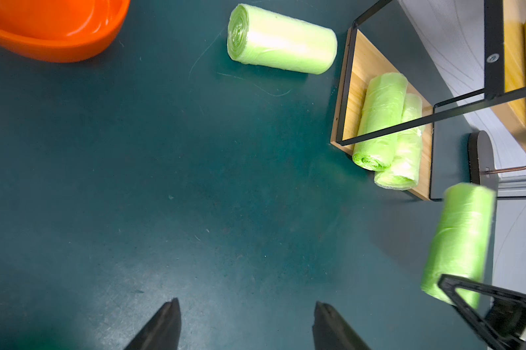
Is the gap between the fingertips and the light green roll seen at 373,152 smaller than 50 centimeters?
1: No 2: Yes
2
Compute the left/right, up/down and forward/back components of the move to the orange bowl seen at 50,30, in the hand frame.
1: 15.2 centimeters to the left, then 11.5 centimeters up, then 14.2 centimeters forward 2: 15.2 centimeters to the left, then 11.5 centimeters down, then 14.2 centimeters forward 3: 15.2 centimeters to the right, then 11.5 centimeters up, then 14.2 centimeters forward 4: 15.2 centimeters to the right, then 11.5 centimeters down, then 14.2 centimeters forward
1
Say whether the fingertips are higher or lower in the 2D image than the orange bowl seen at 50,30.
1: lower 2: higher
1
